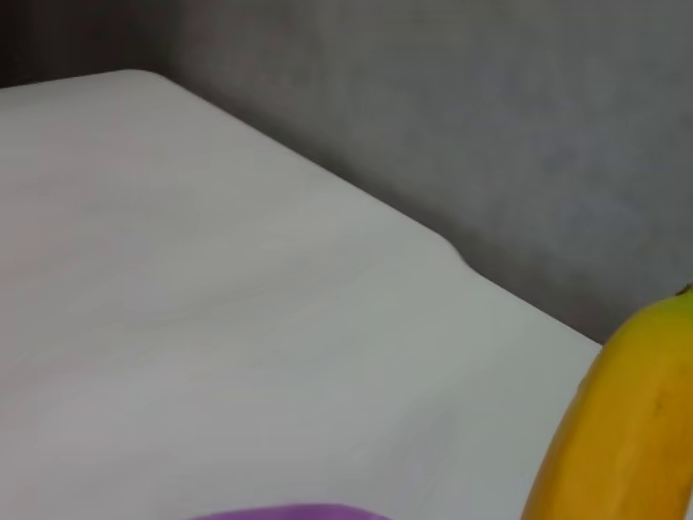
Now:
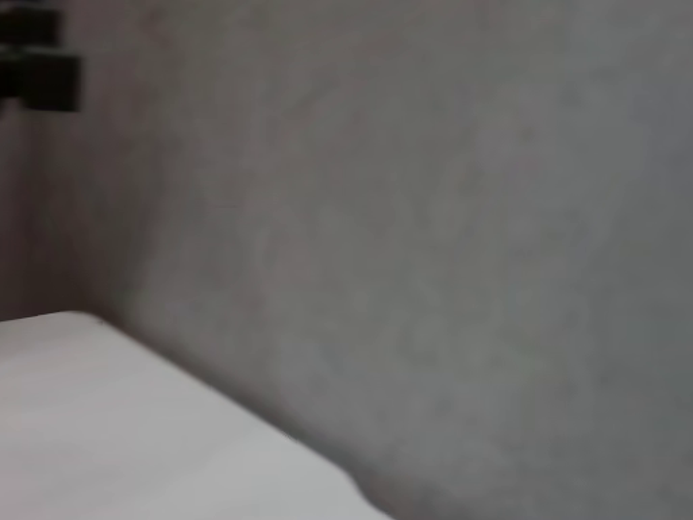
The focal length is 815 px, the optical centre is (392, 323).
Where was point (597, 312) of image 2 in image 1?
out of view
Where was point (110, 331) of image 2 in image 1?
[176, 93]
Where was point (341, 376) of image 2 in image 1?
[429, 133]
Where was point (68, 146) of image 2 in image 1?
out of view
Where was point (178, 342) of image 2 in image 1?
[250, 105]
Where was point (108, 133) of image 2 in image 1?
out of view
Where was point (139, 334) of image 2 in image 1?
[209, 98]
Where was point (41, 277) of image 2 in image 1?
[102, 40]
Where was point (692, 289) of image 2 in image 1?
out of view
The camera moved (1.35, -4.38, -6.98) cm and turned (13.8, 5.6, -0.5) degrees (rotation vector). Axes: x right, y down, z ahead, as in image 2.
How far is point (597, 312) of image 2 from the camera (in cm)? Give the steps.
Same point in image 1: out of view, so can't triangulate
Estimated depth ≈ 65.4 cm
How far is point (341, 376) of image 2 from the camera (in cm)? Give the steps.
Same point in image 1: (429, 133)
Lens distortion: small
Without the rotation = (429, 133) rotated by (-13.8, -5.6, 0.5) degrees = (350, 333)
Parallax in y = 333 - 376 = -43 px
Pixels from centre = 333 - 323 = 10 px
Depth = (focal length · move down - pixels from centre · move ahead) / parallax = (815 · (-4.38) - 10 · (-6.98)) / (-43) = (-3569.7 - (-69.8)) / (-43) = -3499.9 / (-43) = 81.4 cm
